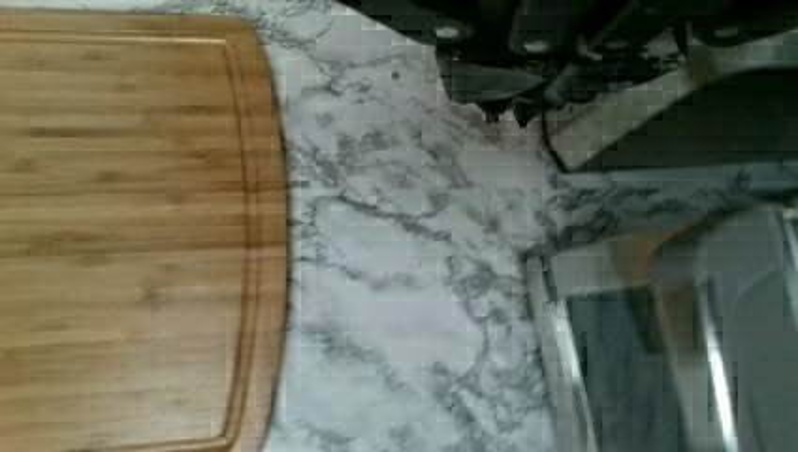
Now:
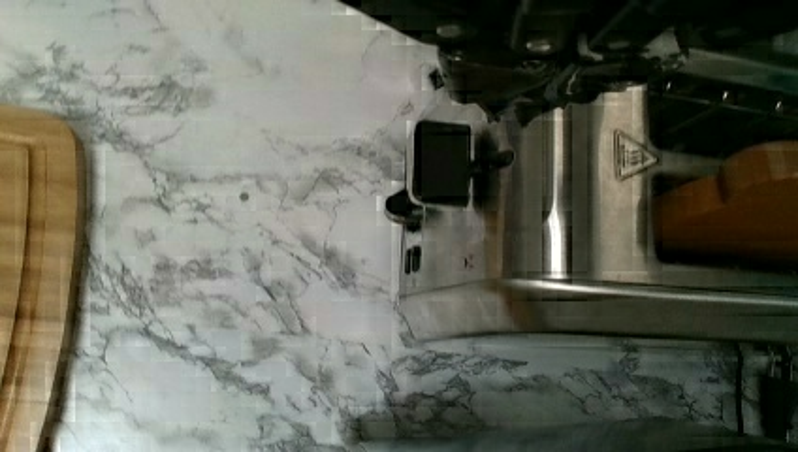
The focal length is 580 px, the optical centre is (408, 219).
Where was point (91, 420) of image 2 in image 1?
[314, 276]
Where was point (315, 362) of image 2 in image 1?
[482, 209]
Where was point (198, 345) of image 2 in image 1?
[386, 204]
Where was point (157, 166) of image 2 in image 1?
[320, 57]
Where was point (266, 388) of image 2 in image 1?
[447, 235]
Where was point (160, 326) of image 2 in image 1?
[353, 192]
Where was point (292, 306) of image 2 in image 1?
[453, 164]
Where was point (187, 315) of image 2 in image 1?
[372, 181]
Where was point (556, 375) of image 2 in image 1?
[684, 198]
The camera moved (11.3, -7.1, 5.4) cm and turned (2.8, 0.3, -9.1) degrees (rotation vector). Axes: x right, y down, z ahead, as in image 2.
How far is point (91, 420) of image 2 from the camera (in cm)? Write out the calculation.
Same point in image 1: (314, 276)
Lens distortion: small
With the camera's turn undone = (314, 276) rotated by (-2.8, -0.3, 9.1) degrees = (300, 289)
Disparity in x = 300 - 91 = 209 px
Pixels from centre = 300 - 408 = -108 px
Depth = (focal length * move right - pixels from centre * move ahead) / disparity = (580 * 11.3 - (-108) * 5.4) / 209 = (6554 - (-583.2)) / 209 = 7137.2 / 209 = 34.1 cm
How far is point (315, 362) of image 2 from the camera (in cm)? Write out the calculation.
Same point in image 1: (482, 209)
Lens distortion: small
With the camera's turn undone = (482, 209) rotated by (-2.8, -0.3, 9.1) degrees = (477, 249)
Disparity in x = 477 - 315 = 162 px
Pixels from centre = 477 - 408 = 69 px
Depth = (focal length * move right - pixels from centre * move ahead) / disparity = (580 * 11.3 - 69 * 5.4) / 162 = (6554 - 372.6) / 162 = 6181.4 / 162 = 38.2 cm
